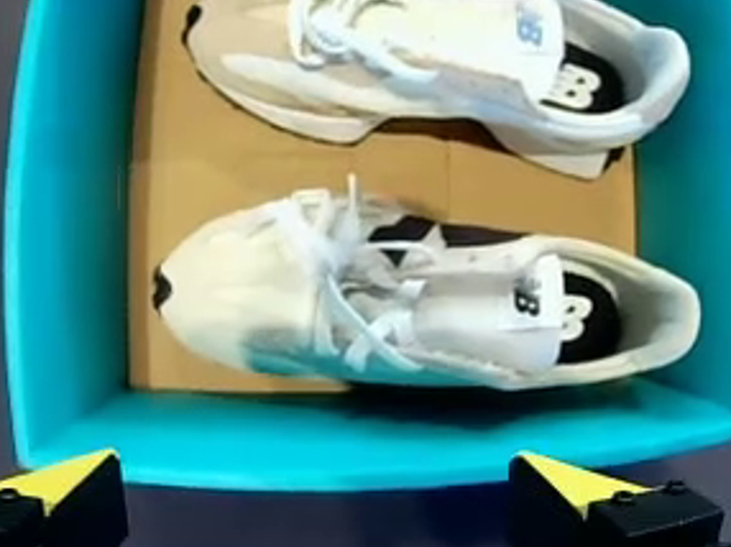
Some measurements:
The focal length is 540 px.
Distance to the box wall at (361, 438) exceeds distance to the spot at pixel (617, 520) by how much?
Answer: 17.1 centimeters
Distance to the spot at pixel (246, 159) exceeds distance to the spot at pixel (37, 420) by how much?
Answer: 13.2 centimeters
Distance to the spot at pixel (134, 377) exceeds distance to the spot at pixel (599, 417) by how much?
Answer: 6.1 centimeters
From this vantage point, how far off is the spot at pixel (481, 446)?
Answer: 23.4 centimeters
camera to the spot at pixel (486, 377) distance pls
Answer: 23.7 centimeters
